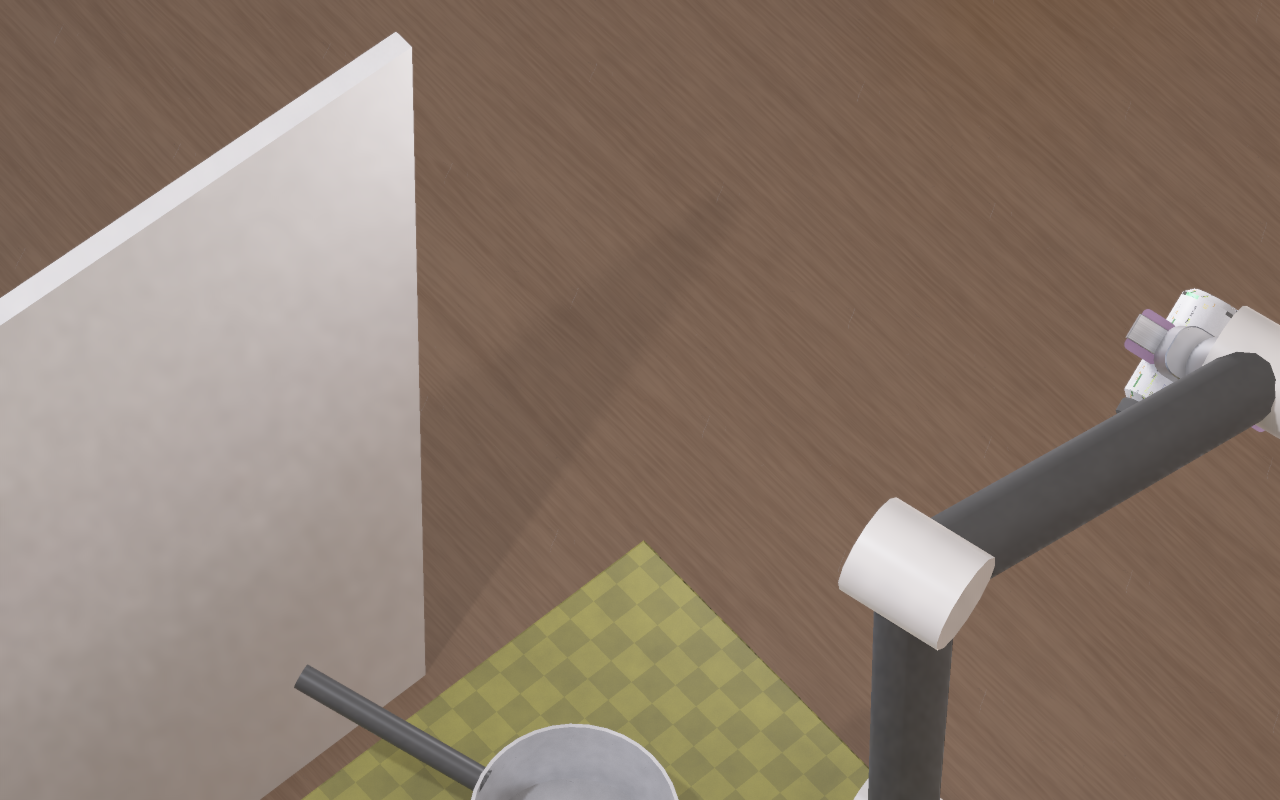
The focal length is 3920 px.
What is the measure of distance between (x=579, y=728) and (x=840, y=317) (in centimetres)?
128.6

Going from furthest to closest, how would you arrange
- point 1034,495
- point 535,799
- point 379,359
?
point 379,359, point 535,799, point 1034,495

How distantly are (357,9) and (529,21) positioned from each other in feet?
0.66

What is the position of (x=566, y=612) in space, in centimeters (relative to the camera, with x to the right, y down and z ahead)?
(-6.2, 18.1, 333.3)

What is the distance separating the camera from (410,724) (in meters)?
3.16

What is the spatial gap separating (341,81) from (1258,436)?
1.52 meters

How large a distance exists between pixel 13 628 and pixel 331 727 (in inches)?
27.97

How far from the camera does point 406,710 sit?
410.9 cm

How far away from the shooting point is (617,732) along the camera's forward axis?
3.17m

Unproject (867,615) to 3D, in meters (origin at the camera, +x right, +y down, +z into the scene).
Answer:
(0.243, 0.230, 4.187)

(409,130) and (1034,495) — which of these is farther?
(409,130)

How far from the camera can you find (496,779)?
3.18m

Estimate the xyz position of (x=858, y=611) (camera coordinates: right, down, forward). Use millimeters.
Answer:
(233, 226, 4189)

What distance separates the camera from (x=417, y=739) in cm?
315.0

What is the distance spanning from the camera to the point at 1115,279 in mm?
4419

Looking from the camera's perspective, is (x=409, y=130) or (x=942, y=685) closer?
(x=942, y=685)

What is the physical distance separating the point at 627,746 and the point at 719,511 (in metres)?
1.09

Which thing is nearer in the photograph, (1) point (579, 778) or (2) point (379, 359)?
(1) point (579, 778)

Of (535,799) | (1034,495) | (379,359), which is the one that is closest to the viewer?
(1034,495)

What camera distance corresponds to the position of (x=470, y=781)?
314.8cm

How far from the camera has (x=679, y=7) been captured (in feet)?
15.06

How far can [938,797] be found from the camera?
2996mm

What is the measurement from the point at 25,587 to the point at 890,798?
2.726 feet
